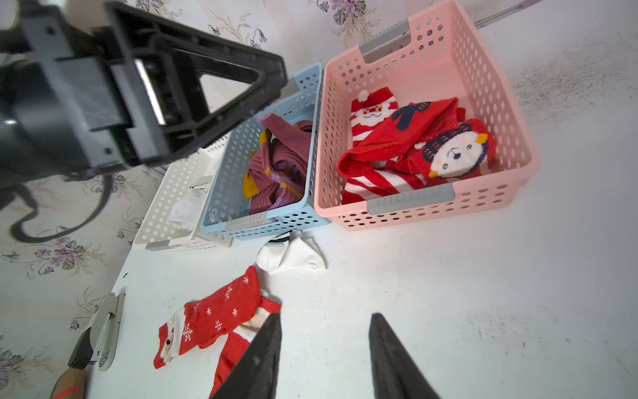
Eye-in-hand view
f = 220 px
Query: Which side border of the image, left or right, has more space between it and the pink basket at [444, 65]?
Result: left
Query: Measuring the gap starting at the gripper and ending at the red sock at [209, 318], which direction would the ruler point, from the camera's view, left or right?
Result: left
